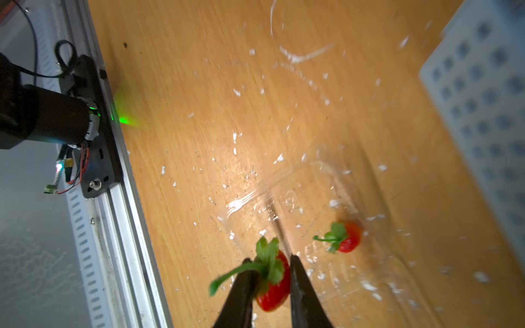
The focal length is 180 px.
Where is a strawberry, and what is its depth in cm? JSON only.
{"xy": [343, 236], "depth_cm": 16.3}
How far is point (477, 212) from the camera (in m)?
0.147
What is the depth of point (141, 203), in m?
0.262
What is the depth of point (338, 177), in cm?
18.1
